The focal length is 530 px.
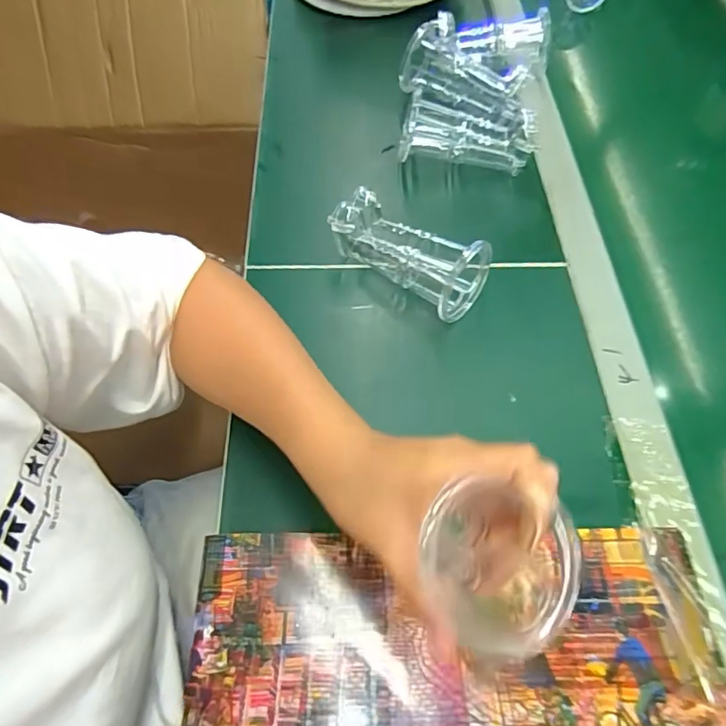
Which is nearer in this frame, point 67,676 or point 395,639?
point 67,676

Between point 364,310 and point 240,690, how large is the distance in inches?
11.51

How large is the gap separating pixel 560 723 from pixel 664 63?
1.407 meters

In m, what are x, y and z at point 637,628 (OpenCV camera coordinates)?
(0.175, 0.169, 0.340)

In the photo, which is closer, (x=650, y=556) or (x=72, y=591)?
(x=72, y=591)

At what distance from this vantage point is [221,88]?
775 mm

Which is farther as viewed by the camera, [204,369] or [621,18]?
[621,18]

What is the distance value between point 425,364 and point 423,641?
0.210 metres

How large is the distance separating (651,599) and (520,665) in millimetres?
99

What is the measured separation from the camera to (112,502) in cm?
32.7

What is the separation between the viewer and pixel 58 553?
0.283 meters

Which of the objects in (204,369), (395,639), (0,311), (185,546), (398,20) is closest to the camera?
(0,311)

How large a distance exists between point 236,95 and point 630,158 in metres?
1.221

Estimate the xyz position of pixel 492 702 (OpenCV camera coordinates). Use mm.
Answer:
(77, 202, 318)

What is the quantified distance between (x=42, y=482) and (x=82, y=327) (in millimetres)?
87

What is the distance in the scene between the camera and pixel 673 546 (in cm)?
36.5

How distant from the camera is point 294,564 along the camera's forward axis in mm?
352

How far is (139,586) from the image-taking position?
1.072ft

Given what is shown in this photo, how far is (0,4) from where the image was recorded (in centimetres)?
74.4

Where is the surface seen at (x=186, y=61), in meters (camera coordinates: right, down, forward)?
(-0.255, -0.434, 0.769)

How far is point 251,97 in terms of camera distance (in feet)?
2.541

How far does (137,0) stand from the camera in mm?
730

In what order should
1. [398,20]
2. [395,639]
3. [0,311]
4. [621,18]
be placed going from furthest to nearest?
[621,18] → [398,20] → [395,639] → [0,311]
